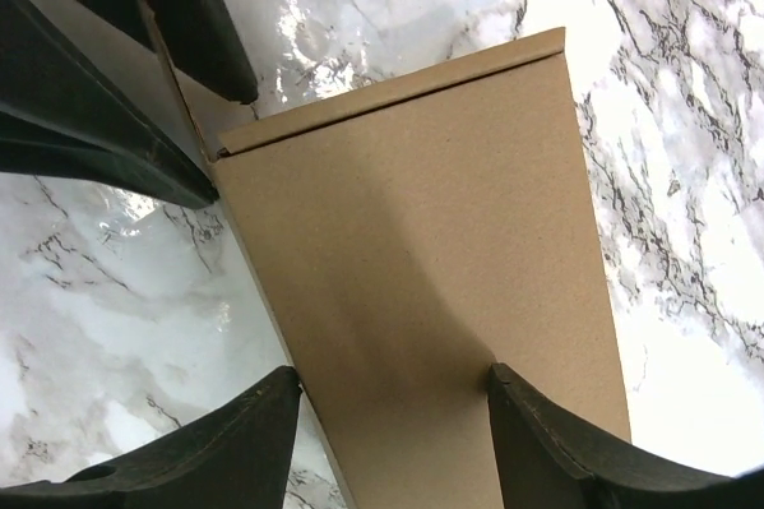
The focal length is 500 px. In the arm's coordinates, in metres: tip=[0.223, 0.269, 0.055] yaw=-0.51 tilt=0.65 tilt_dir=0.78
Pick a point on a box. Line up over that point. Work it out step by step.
Box: pixel (412, 211)
Where the gripper would land: (391, 374)
Gap right in the image ~ 0.005 m
Gap up in the image ~ 0.049 m
Image right, in the arm's axes = (cos(yaw), sin(yaw)) = (cos(-0.51), sin(-0.51)) = (0.873, -0.488)
Image up, in the arm's axes = (-sin(yaw), cos(yaw)) = (0.488, 0.873)
Move = gap right * image right + gap up * image up = 0.005 * (0.873, -0.488) + 0.049 * (0.488, 0.873) = (0.028, 0.040) m
Target = tip + move = (0.223, 0.269) + (0.028, 0.040) = (0.251, 0.309) m
Length of the move = sqrt(0.028**2 + 0.040**2) = 0.049 m
Lined up already (within 0.02 m)? 0.049 >= 0.02, so no
